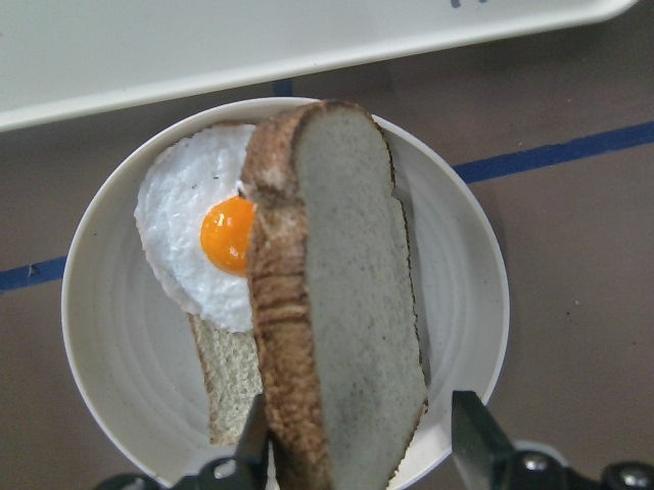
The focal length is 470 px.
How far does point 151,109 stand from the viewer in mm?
214

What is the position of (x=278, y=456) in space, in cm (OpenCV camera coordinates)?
(-1.5, 5.8, 12.7)

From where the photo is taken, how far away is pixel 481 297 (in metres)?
0.22

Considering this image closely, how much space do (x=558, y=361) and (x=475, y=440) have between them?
0.477ft

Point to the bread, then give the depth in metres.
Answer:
(358, 286), 0.151 metres

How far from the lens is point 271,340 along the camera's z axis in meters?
0.12

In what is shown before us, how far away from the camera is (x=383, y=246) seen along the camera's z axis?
0.17 metres

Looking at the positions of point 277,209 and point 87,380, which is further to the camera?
point 87,380

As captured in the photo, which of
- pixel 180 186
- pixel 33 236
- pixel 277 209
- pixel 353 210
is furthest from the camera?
pixel 33 236

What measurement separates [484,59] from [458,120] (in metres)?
0.03

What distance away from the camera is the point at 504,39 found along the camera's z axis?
21.5 cm

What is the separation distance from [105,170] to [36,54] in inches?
2.24

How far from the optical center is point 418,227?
221mm

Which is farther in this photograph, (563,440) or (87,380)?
(563,440)

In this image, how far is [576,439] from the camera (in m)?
0.26

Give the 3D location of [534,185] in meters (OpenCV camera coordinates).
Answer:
(0.098, -0.028, 0.230)

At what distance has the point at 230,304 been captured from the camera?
20.5cm

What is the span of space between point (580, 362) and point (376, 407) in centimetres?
15.4
